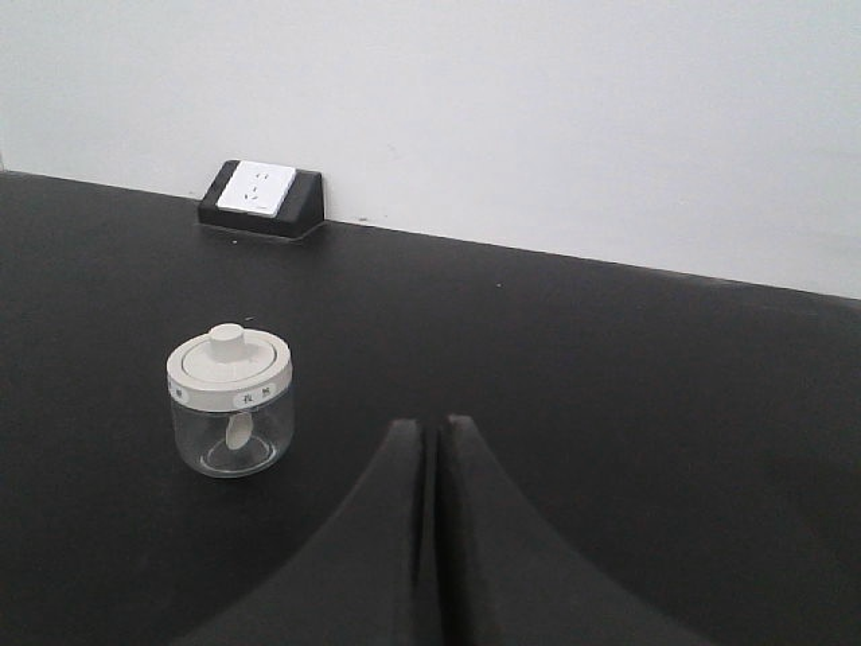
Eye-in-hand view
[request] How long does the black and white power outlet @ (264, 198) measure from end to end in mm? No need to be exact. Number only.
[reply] 155
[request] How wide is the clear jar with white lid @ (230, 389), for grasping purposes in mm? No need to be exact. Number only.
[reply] 76
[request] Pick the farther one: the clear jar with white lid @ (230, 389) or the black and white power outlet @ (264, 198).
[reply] black and white power outlet
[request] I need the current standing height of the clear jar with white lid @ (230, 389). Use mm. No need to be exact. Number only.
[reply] 101
